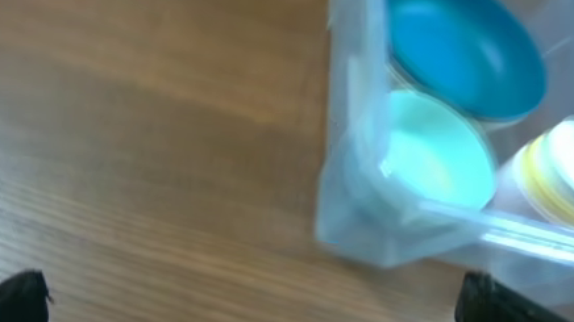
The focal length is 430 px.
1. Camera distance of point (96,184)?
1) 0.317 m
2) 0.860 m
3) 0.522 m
1) 0.317 m
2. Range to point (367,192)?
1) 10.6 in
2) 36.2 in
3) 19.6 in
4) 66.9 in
1) 10.6 in
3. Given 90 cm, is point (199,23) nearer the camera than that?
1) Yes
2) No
1) Yes
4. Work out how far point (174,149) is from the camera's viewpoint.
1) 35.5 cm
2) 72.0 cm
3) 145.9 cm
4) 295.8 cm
1) 35.5 cm
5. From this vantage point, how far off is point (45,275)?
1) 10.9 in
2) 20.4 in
1) 10.9 in
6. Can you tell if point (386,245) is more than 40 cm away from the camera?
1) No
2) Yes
1) No
